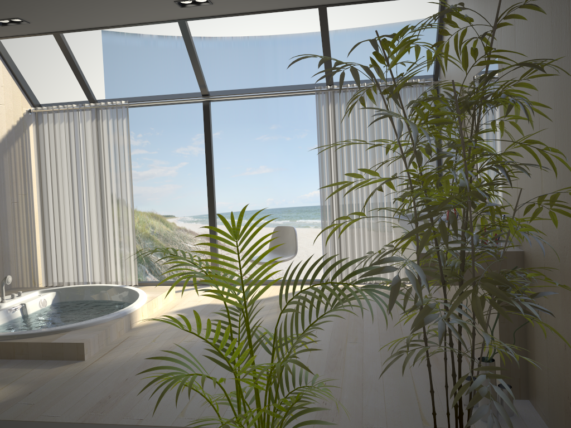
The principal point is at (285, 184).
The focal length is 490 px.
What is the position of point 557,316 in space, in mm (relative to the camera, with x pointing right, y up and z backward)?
(1162, -565, -2106)

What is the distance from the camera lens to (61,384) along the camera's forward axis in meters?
3.02

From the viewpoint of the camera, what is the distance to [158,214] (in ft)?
49.3

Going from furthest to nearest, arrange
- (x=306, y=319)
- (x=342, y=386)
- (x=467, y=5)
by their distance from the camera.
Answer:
(x=306, y=319) → (x=467, y=5) → (x=342, y=386)

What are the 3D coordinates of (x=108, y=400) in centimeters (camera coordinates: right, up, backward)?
(-100, -121, -277)

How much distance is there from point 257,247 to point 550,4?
557 inches

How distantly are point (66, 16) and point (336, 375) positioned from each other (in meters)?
3.89

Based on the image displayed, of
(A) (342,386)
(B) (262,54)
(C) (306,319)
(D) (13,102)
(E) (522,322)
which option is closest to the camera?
(E) (522,322)

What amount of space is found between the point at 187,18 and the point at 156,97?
1121 mm

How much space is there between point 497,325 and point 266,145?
43.8 ft

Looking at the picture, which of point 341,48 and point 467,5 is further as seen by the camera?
point 341,48

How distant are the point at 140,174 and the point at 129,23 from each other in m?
10.4

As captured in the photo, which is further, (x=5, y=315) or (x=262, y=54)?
(x=262, y=54)

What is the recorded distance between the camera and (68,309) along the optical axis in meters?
4.70

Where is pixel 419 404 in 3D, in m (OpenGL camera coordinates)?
(0.69, -1.14, -2.55)

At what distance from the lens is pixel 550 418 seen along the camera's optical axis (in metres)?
2.25

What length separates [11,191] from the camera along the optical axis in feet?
17.5

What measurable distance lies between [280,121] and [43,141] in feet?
34.1

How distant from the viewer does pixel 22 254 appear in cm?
545

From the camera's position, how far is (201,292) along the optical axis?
519cm

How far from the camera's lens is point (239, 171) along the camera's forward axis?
15654mm

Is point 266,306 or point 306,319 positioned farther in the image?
point 266,306

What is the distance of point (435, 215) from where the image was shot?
4.20 ft
